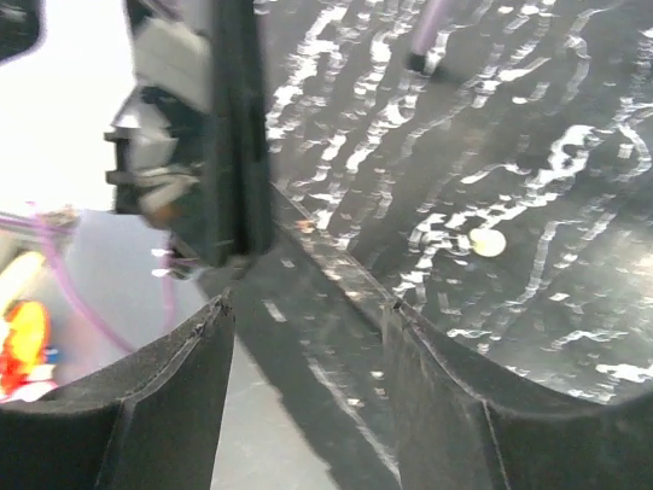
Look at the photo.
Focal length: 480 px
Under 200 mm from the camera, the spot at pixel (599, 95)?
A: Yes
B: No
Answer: B: No
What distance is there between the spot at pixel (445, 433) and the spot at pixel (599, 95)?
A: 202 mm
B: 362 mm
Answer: B: 362 mm
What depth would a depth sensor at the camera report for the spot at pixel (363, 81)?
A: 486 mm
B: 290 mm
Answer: A: 486 mm
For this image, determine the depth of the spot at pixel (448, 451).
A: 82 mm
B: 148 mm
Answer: A: 82 mm
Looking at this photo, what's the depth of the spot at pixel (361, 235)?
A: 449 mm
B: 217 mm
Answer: A: 449 mm
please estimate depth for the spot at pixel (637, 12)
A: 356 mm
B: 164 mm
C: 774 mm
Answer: A: 356 mm
